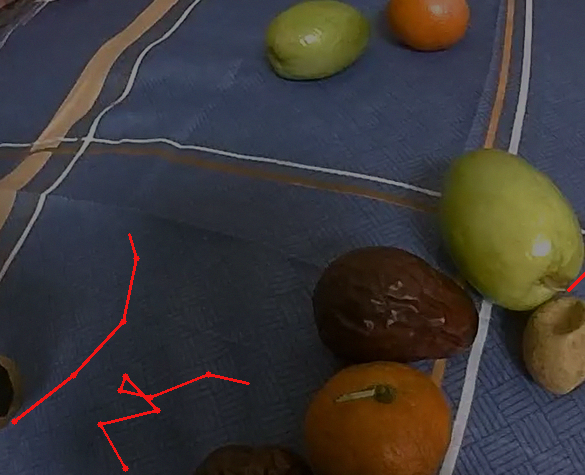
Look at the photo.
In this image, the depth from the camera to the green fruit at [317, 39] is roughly 21.7 cm.
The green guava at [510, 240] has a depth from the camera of 12.7 cm.
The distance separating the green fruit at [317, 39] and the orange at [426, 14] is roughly 5.2 cm.
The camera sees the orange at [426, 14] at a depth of 21.7 cm.
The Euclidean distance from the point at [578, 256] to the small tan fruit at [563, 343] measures 2.6 cm.
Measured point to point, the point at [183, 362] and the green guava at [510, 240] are 10.6 cm apart.
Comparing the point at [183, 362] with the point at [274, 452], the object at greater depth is the point at [183, 362].
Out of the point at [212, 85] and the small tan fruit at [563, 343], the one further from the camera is the point at [212, 85].
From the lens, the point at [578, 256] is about 12.7 cm away.
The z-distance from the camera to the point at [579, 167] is 17.4 cm.
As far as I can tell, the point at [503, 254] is 12.8 cm from the camera.
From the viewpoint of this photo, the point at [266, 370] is 15.2 cm away.
